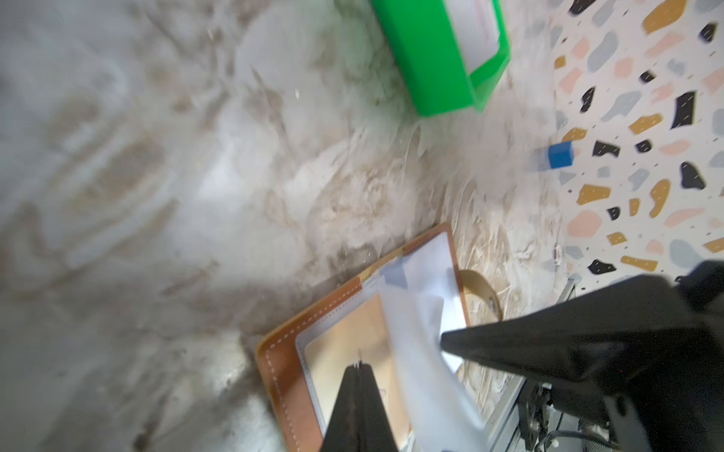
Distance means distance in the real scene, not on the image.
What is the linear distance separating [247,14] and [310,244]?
9.2 cm

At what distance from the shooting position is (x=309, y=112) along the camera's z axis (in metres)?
0.122

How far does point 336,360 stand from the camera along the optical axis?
11.9 centimetres

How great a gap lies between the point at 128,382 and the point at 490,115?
0.332 meters

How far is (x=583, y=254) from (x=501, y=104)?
0.472 meters

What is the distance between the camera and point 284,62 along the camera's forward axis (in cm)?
11.3

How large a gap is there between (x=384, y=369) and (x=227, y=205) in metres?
0.110

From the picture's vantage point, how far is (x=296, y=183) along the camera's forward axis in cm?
11.6

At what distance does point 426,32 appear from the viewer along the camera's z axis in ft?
0.460

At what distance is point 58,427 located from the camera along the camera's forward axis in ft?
0.221

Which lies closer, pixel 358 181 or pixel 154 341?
pixel 154 341

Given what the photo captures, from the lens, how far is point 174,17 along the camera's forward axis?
87 mm

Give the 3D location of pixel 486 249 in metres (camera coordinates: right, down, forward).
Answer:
(0.130, 0.011, 0.256)

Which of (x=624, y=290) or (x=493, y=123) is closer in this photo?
(x=624, y=290)

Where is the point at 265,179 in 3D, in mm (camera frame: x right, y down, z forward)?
(-39, -23, 107)

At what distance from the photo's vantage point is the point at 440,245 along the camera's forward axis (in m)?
0.182

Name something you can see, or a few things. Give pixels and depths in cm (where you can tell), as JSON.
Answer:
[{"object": "green tray", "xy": [438, 66], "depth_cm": 14.8}, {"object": "tan strap", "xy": [480, 287]}]

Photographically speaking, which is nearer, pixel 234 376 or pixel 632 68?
pixel 234 376
